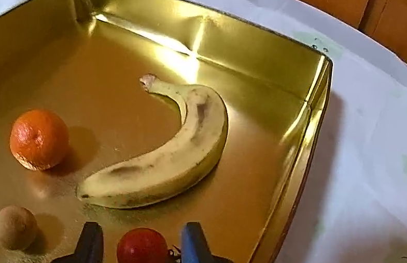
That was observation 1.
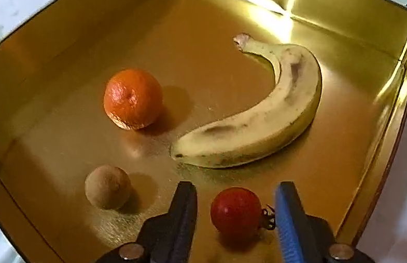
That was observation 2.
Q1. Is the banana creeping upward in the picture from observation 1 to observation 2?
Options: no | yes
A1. yes

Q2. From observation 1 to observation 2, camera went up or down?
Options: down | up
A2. down

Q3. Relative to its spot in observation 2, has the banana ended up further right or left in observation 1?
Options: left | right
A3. left

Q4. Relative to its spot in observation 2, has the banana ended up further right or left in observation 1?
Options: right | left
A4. left

